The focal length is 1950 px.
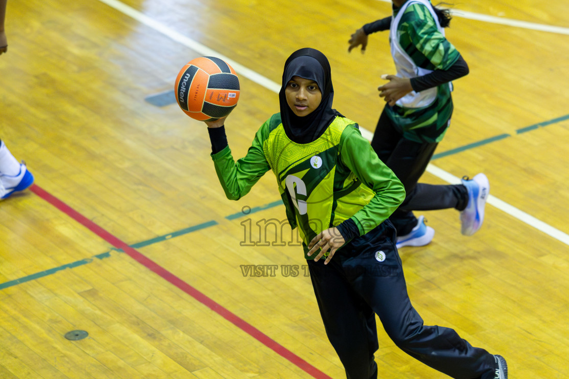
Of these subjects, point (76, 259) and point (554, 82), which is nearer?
point (76, 259)

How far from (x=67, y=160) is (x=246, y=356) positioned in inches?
188

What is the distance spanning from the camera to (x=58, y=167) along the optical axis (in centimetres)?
1570

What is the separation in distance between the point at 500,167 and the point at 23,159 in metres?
3.87

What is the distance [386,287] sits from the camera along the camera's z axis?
9.01 m

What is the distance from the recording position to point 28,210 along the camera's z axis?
1458 cm

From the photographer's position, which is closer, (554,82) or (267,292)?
(267,292)

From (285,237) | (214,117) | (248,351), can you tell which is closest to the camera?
(214,117)

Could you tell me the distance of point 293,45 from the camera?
65.3 ft

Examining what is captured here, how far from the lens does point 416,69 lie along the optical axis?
1198 centimetres

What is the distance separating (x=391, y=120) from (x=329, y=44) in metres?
7.48

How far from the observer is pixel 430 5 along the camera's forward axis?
11.8 metres

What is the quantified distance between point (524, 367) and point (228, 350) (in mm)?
1770

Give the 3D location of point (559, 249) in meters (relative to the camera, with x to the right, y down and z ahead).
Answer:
(1.92, 0.42, 13.56)

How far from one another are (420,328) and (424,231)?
4.62m

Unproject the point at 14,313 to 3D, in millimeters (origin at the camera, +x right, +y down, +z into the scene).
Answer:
(-1695, 780, 12263)

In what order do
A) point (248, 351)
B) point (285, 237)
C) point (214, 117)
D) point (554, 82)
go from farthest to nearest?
point (554, 82)
point (285, 237)
point (248, 351)
point (214, 117)

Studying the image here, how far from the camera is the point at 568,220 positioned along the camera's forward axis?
14.2 m

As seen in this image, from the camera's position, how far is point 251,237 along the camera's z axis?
551 inches

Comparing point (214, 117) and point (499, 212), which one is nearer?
point (214, 117)

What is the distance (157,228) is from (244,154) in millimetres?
2198

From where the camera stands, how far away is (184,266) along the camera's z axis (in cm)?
1326

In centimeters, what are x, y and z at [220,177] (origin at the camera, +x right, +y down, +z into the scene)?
(-29, -6, 897)
